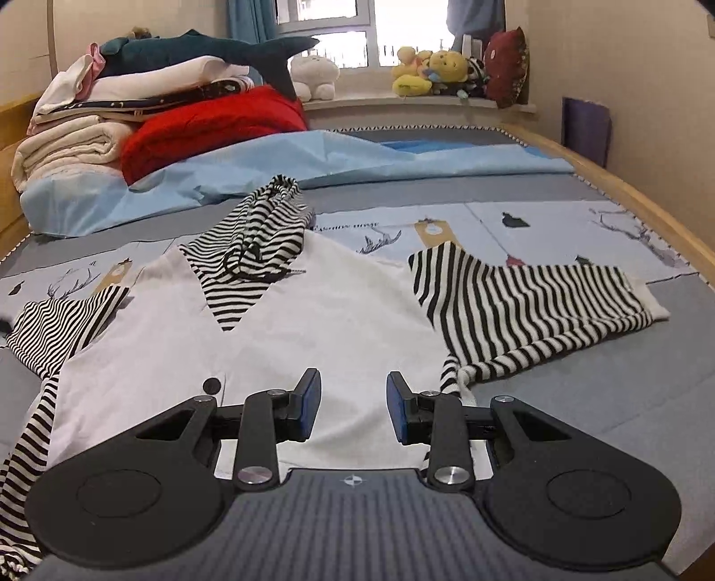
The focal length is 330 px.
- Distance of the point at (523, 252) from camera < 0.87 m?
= yep
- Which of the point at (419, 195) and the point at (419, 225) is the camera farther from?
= point at (419, 195)
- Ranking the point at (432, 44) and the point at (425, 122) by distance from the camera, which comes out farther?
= point at (432, 44)
